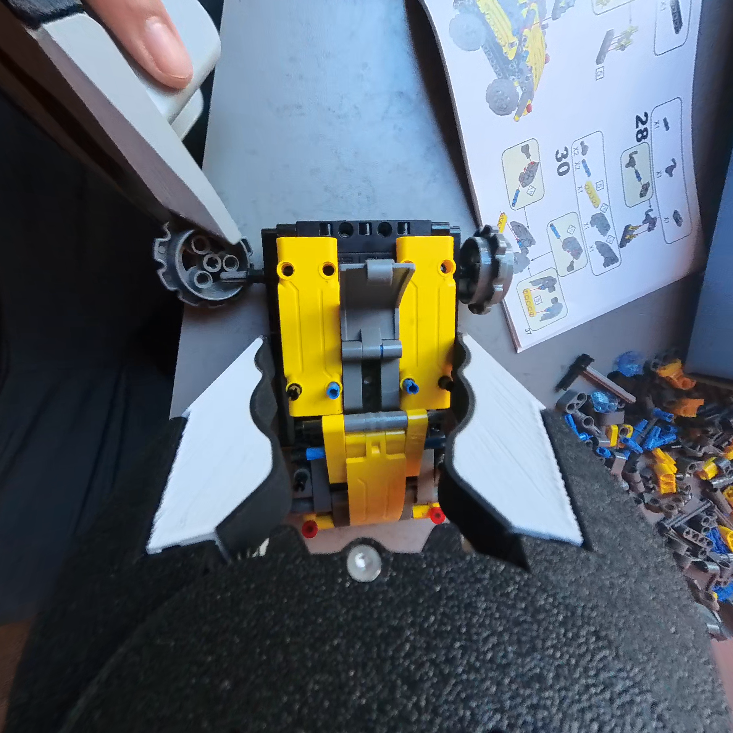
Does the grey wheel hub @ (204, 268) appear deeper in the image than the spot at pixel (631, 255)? no
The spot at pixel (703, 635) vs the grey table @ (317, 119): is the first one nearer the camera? yes
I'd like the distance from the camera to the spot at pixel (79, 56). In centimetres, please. 8.0
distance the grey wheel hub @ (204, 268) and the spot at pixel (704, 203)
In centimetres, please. 27.0
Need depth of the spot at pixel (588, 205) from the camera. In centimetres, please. 16.6
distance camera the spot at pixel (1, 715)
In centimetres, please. 88.3
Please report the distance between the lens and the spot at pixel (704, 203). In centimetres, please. 17.5
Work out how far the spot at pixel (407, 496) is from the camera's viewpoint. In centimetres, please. 14.5
